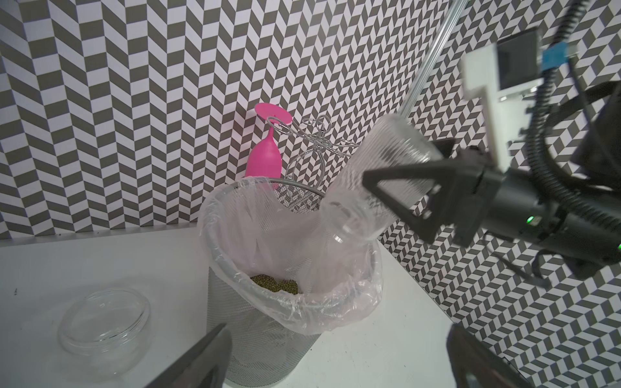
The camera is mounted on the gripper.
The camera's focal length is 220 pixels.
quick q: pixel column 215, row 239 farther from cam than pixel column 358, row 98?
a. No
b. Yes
a

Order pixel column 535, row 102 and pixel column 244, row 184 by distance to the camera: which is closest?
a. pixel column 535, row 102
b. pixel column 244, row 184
a

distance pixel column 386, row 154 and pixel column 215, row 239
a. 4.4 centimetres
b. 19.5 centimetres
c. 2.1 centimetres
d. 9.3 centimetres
b

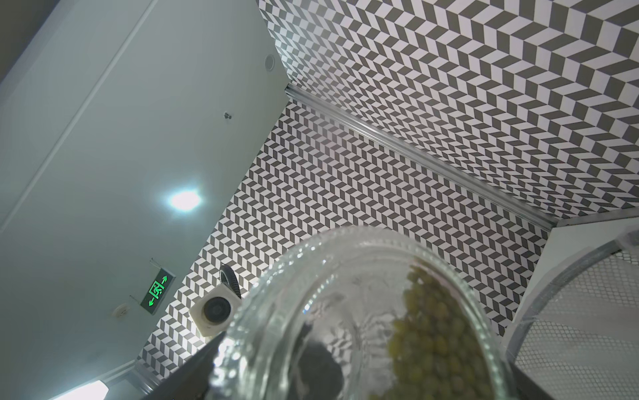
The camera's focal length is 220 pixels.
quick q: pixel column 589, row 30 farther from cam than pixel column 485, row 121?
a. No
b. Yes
a

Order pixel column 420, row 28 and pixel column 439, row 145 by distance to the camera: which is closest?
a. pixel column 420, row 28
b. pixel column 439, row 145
a

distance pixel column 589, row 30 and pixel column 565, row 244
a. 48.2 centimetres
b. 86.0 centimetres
a

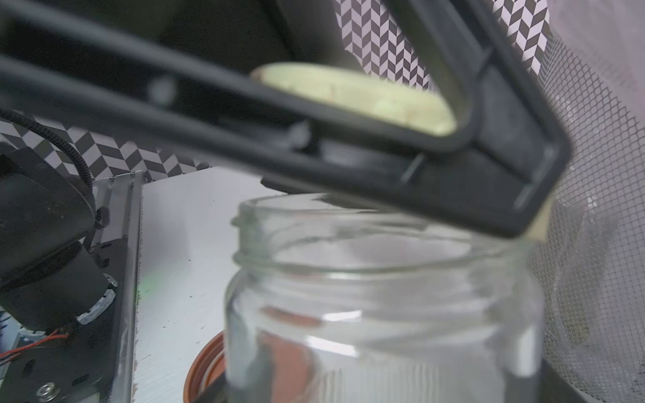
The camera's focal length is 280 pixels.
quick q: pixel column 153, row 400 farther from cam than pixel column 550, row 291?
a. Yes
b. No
a

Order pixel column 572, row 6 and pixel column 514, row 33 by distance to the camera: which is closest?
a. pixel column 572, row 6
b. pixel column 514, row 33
a

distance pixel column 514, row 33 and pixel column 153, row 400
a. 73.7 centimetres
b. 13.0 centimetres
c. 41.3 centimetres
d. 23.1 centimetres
a

